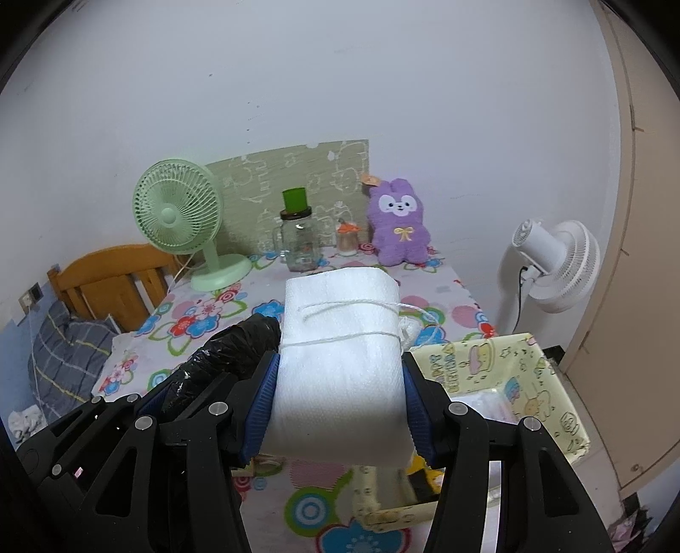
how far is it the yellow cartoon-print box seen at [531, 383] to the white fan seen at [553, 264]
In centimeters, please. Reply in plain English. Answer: A string stretched from the yellow cartoon-print box seen at [531, 383] to the white fan seen at [553, 264] would measure 53.7 centimetres.
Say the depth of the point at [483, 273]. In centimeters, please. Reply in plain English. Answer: From the lens, the point at [483, 273] is about 77.5 centimetres away.
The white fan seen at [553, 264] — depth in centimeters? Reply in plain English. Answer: Judging by eye, the white fan seen at [553, 264] is 53.7 centimetres from the camera.
